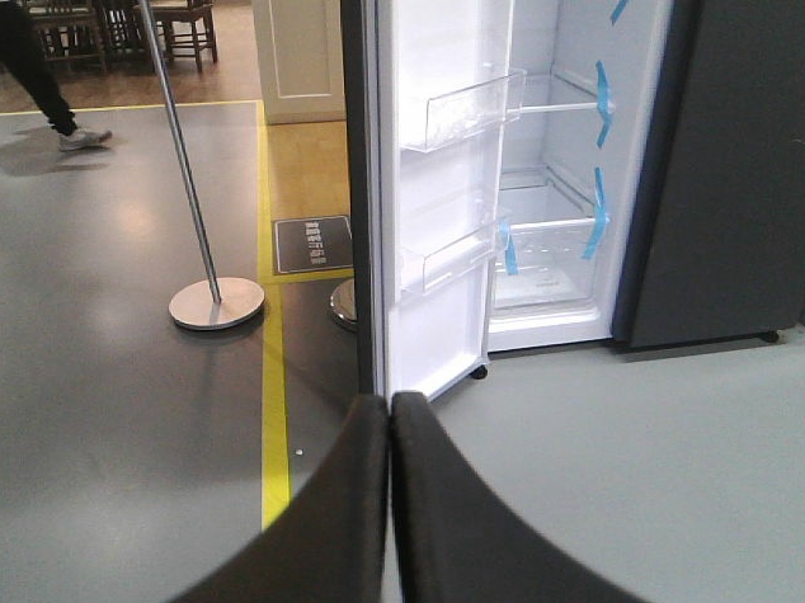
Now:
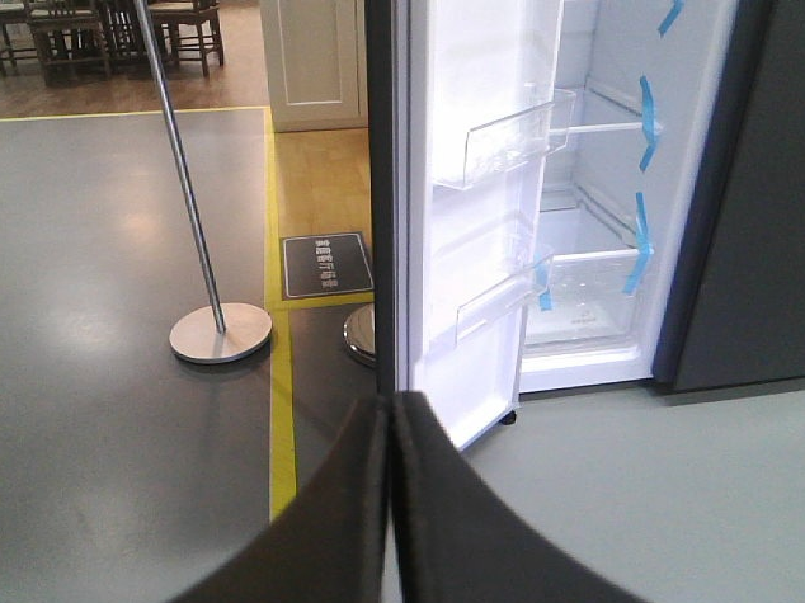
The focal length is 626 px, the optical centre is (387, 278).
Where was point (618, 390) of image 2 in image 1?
[581, 349]
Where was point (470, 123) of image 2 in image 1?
[429, 93]
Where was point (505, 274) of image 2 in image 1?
[469, 231]
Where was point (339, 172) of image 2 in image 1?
[329, 160]
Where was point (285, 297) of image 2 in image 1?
[276, 273]
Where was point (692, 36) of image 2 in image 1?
[638, 23]
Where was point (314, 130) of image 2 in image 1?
[305, 122]
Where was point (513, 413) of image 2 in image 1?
[483, 368]
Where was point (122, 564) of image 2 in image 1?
[129, 496]
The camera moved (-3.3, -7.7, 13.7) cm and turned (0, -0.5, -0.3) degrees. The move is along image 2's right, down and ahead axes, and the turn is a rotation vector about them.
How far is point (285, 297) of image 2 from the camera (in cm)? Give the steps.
In image 1: (276, 273)
Lens distortion: small
With the camera's turn undone = (276, 273) rotated by (0, 0.5, 0.3) degrees = (282, 272)
Parallax in y = 272 − 297 = -25 px
Pixels from centre = 272 − 278 = -6 px
Depth = (focal length × move down − pixels from centre × move ahead) ÷ parallax = (626 × (-7.7) − (-6) × 13.7) ÷ (-25) = (-4820.2 − (-82.2)) ÷ (-25) = -4738 ÷ (-25) = 189.5 cm
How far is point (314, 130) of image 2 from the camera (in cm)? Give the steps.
In image 1: (305, 122)
Lens distortion: small
With the camera's turn undone = (305, 122) rotated by (0, 0.5, 0.3) degrees = (311, 122)
Parallax in y = 122 − 130 = -8 px, too small to triangulate
Depth ≈ 348.4 cm
